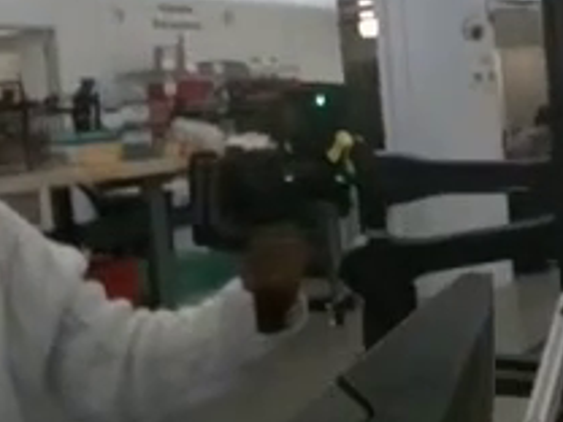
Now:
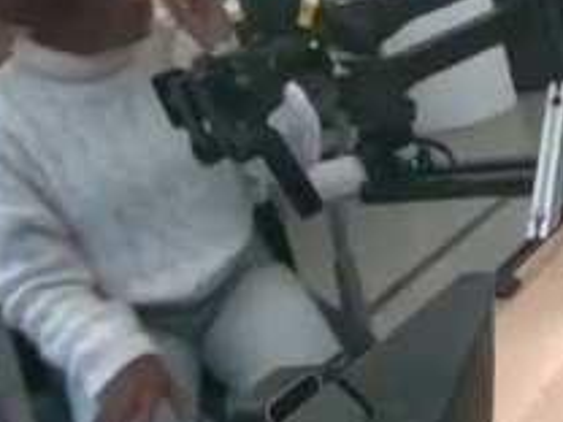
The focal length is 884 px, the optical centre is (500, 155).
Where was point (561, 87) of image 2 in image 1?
out of view
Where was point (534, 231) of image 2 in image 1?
out of view
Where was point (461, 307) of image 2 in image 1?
on the gripper
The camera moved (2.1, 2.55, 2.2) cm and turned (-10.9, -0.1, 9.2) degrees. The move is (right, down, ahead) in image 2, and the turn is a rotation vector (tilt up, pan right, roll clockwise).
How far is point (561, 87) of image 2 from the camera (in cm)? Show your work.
Match in image 1: out of view, so can't triangulate
Depth by eye ≈ 79.7 cm
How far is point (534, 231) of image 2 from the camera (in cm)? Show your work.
Match in image 1: out of view, so can't triangulate
Depth by eye ≈ 74.7 cm
